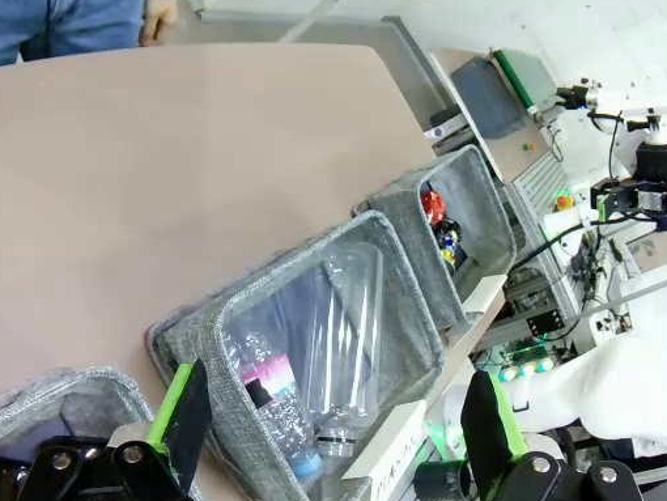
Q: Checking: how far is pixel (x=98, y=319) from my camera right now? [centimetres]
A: 37.9 centimetres
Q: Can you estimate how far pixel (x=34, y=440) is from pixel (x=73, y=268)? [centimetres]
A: 16.3 centimetres
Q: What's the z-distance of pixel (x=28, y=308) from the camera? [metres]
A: 0.330 metres
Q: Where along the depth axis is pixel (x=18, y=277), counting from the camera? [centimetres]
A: 33.4 centimetres
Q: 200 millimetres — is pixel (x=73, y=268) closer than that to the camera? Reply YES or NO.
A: NO
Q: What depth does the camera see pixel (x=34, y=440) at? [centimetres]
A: 27.2 centimetres
